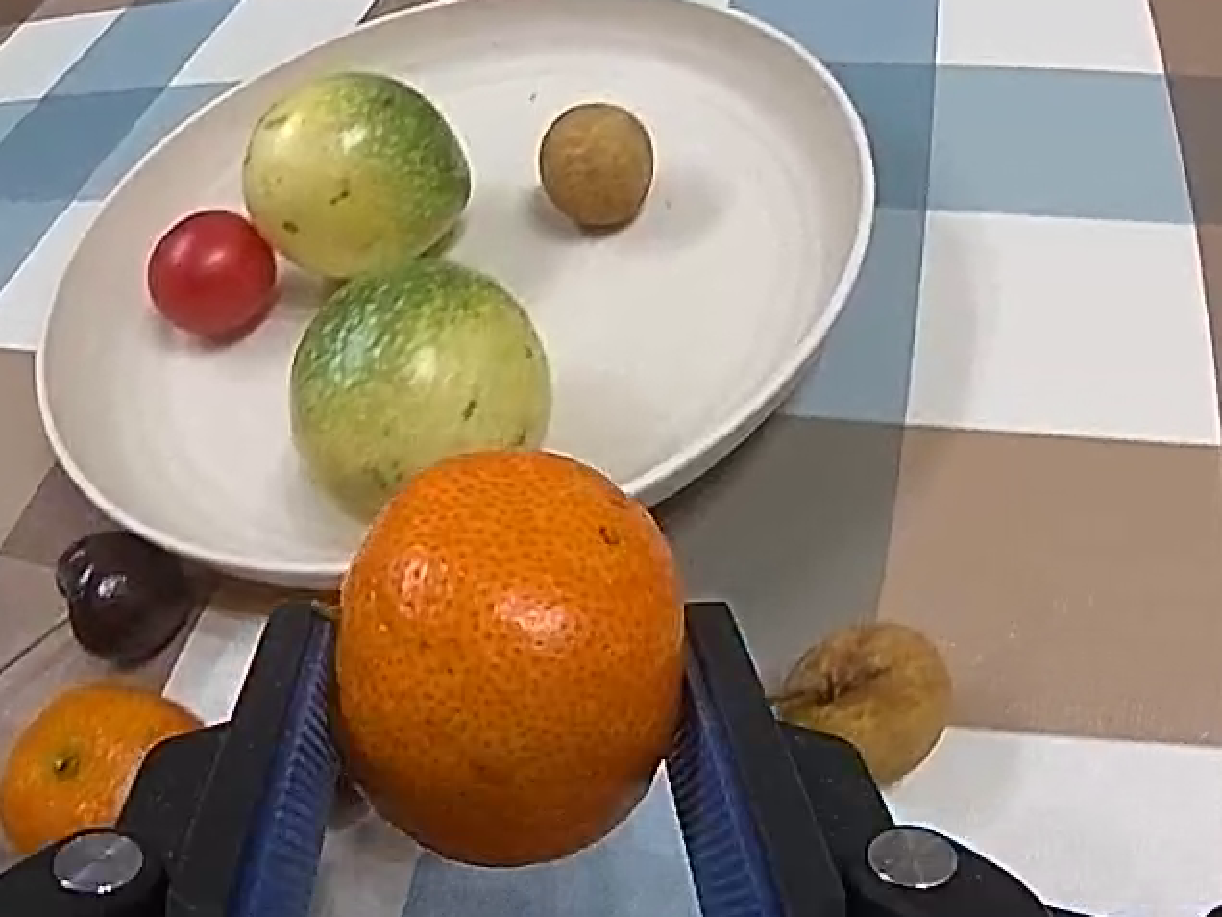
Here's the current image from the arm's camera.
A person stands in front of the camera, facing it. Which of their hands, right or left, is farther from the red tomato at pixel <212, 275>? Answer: Left
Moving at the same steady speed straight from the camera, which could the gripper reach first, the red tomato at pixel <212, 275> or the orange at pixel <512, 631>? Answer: The orange
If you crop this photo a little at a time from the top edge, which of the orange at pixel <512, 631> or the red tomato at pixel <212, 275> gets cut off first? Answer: The red tomato
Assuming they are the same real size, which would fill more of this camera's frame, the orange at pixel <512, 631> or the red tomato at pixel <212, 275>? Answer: The orange
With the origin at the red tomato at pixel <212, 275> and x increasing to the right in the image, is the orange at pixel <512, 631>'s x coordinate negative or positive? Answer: Positive
